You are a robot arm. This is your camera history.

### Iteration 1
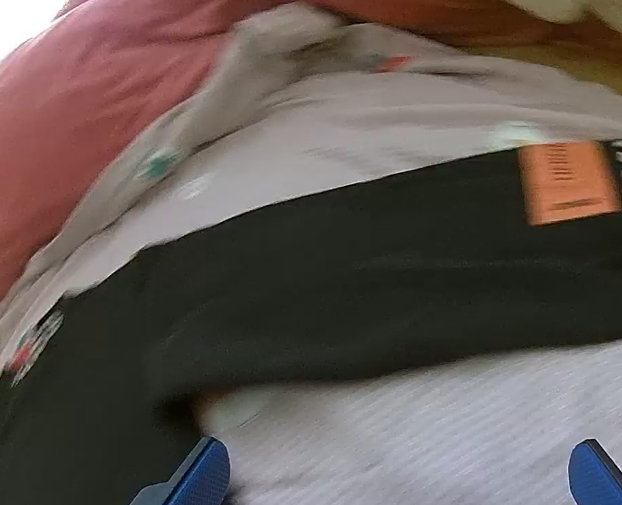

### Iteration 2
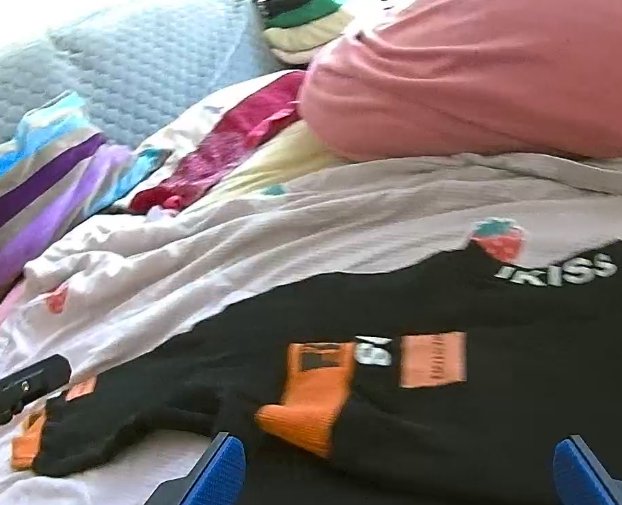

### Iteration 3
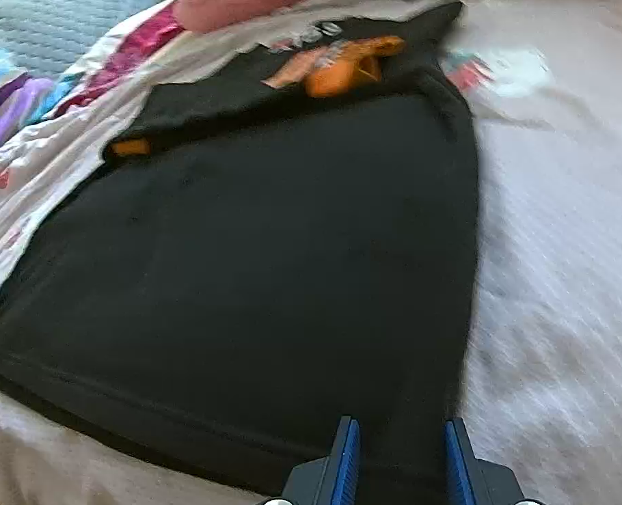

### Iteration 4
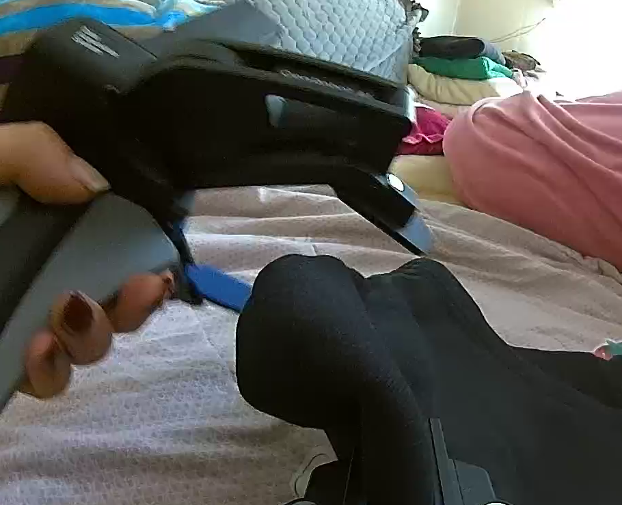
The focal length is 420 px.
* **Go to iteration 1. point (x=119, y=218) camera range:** 43.4 cm
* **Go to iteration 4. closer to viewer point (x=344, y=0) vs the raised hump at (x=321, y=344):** the raised hump at (x=321, y=344)
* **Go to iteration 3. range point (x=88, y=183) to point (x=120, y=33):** 91.8 cm
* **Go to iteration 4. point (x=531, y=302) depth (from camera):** 32.2 cm
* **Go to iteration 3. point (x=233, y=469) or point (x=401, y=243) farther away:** point (x=401, y=243)
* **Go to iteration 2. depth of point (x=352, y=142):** 56.7 cm
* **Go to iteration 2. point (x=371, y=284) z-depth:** 34.8 cm
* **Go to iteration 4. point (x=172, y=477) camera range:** 15.7 cm
